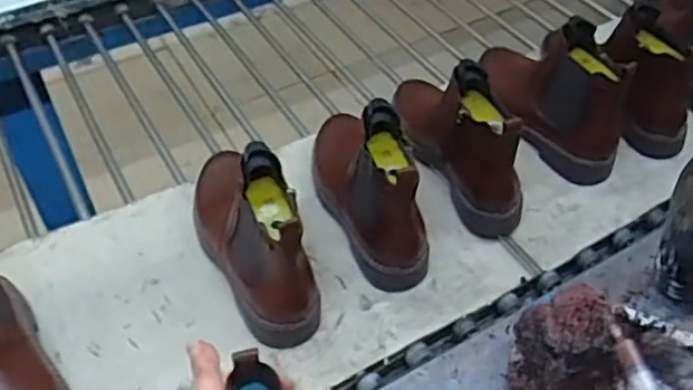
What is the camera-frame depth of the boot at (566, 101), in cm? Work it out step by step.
Opposite edges: (501, 46), (591, 185)
True size across the view ≈ 21.7 cm
Size in pixels = √((591 - 501)² + (185 - 46)²) = 166 px
Focal length ≈ 700 px
Depth = focal length × true size / size in pixels = 700 × 21.7 / 166 = 91.5 cm
